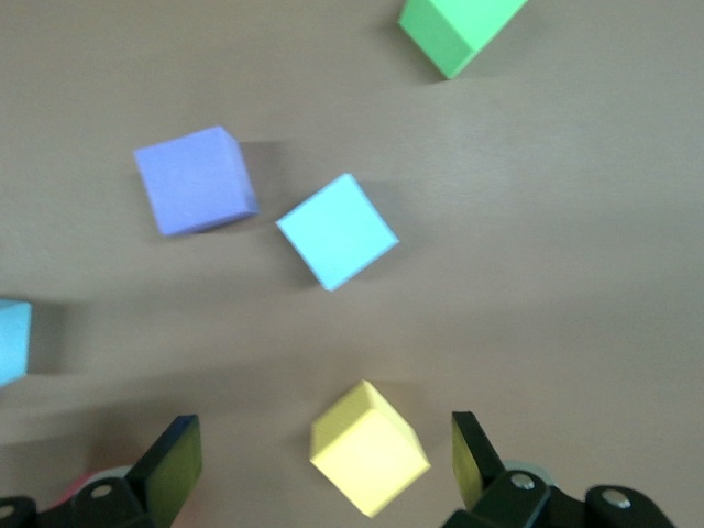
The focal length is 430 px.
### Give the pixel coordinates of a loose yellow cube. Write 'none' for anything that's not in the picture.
369,447

